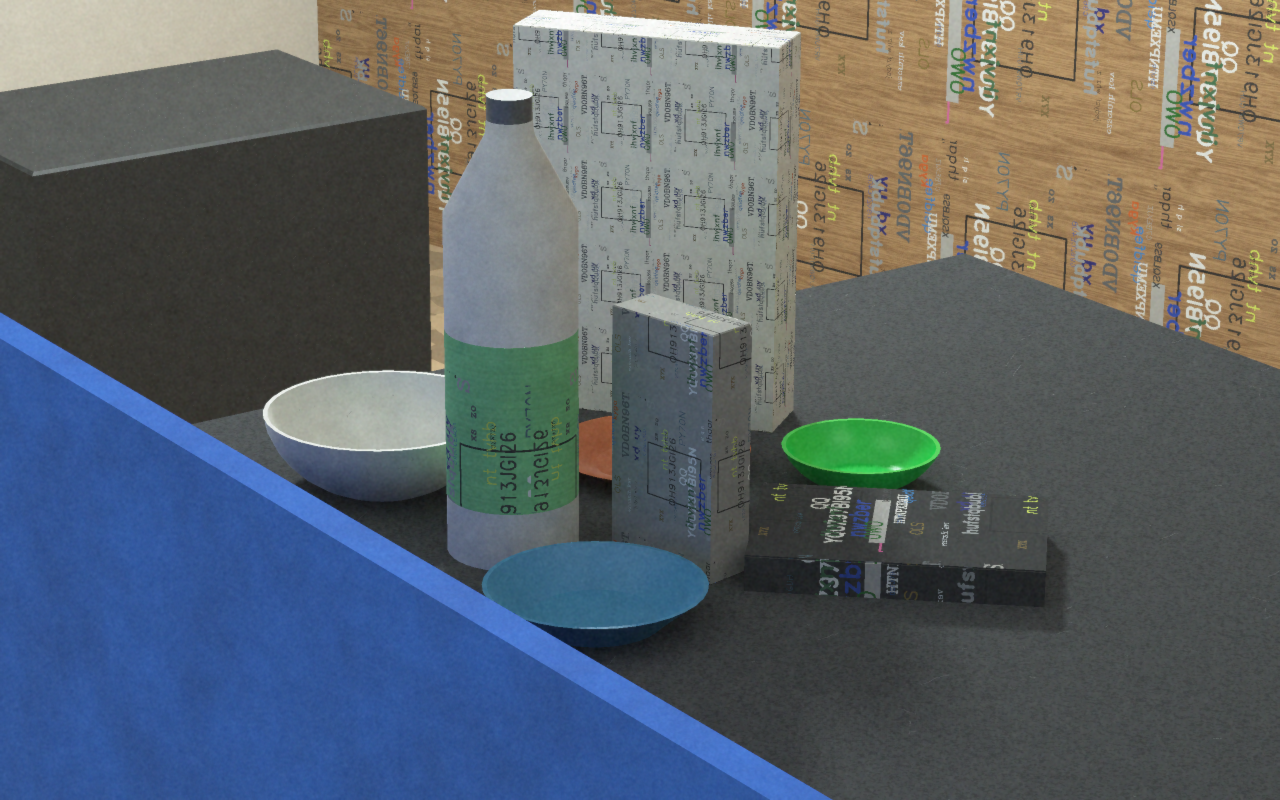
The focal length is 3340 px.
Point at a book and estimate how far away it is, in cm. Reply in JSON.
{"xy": [898, 544], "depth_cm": 217.5}
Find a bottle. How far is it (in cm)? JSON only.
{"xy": [510, 345], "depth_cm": 214.1}
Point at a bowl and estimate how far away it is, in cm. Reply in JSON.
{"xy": [860, 452], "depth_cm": 238.3}
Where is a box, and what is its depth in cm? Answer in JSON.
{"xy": [674, 176], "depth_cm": 240.5}
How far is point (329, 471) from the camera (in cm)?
226.8
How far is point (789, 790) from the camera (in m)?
1.318
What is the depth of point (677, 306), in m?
2.171
